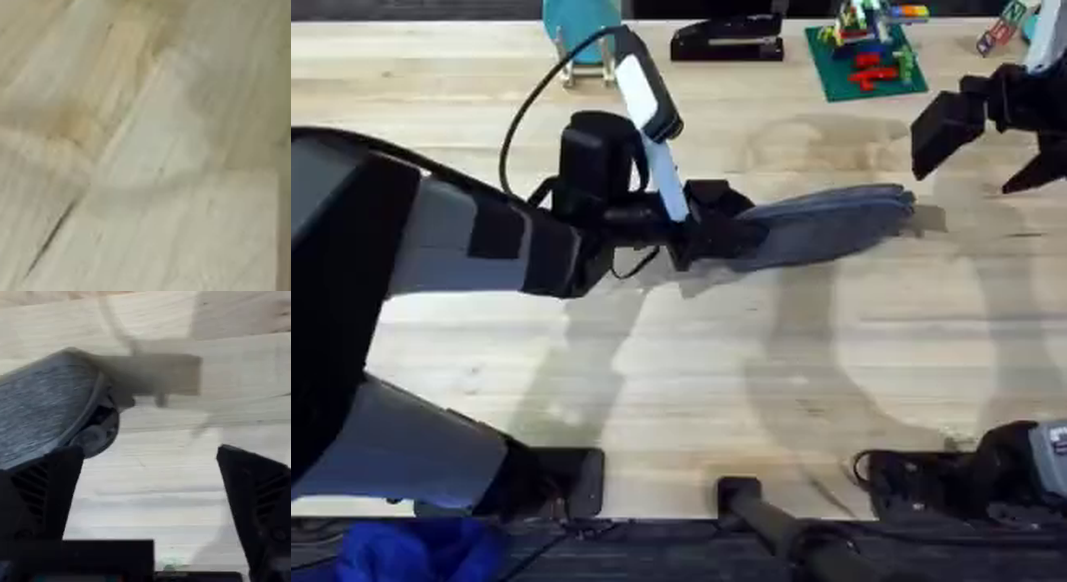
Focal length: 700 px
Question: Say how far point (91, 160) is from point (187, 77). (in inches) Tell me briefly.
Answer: Somewhere around 2.2 inches.

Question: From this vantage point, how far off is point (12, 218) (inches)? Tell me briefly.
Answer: 10.1 inches.

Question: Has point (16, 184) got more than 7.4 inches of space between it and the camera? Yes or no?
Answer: yes

